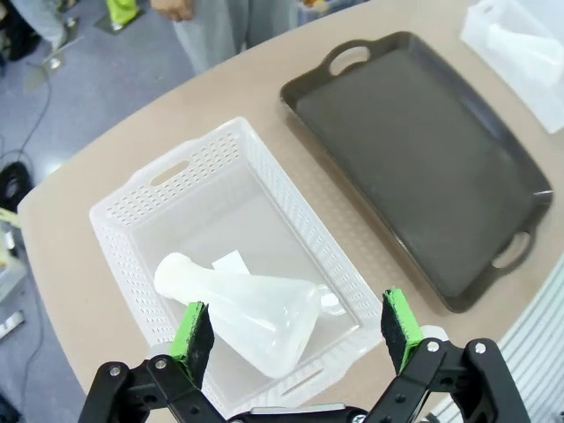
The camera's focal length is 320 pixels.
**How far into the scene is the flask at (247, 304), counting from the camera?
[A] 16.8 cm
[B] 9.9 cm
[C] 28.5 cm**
[C]

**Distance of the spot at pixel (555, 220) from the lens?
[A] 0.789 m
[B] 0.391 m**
[B]

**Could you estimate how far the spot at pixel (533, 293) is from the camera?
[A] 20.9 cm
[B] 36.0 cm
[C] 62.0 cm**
[B]

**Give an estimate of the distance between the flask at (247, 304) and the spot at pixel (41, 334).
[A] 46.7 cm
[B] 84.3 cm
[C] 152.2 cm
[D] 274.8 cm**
[C]

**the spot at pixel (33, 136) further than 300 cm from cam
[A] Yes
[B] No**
[B]

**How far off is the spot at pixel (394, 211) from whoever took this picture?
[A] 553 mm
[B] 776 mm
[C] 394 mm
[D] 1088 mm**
[C]

